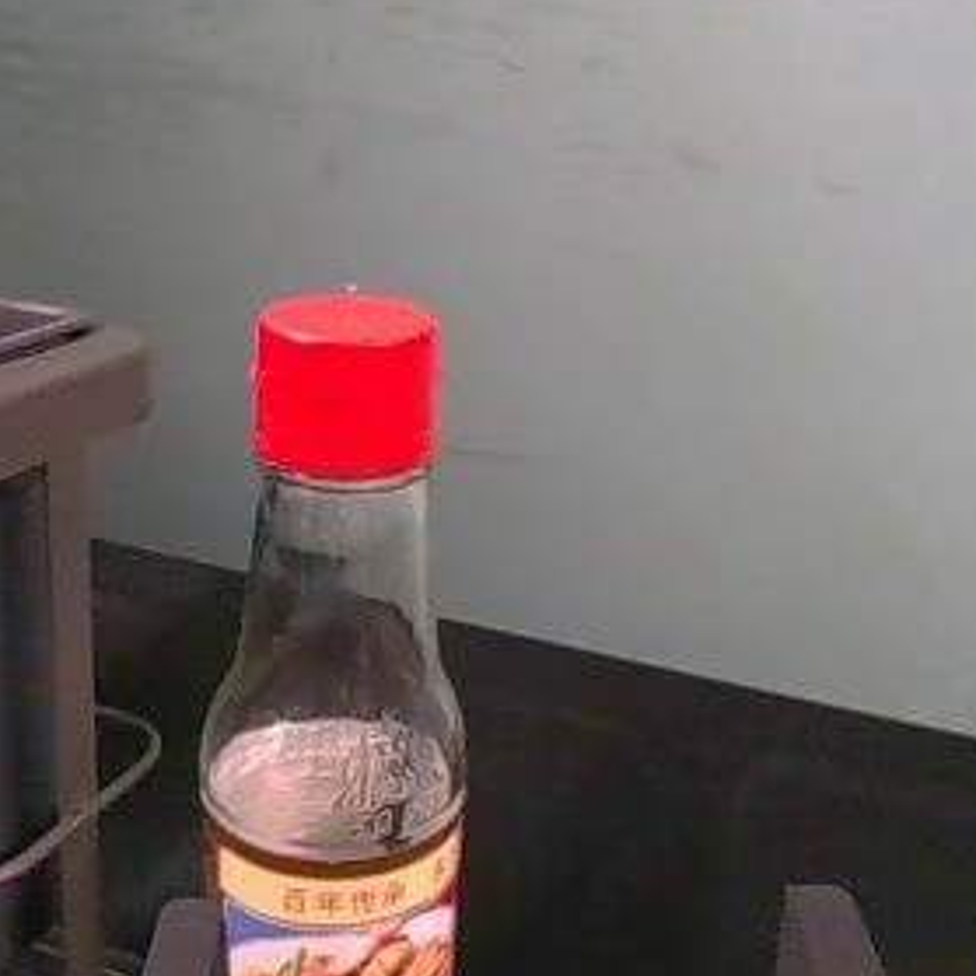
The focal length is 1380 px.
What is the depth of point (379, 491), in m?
0.216
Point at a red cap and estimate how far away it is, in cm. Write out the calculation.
Location: (348, 376)
Endpoints: (253, 386), (439, 386)
Size in the image = 439 - 253 = 186 px
Physical size ≈ 2.9 cm
Depth = focal length * physical size / size in the image = 1380 * 2.9 / 186 = 21.5 cm
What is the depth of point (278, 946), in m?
0.231
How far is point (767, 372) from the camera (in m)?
0.740
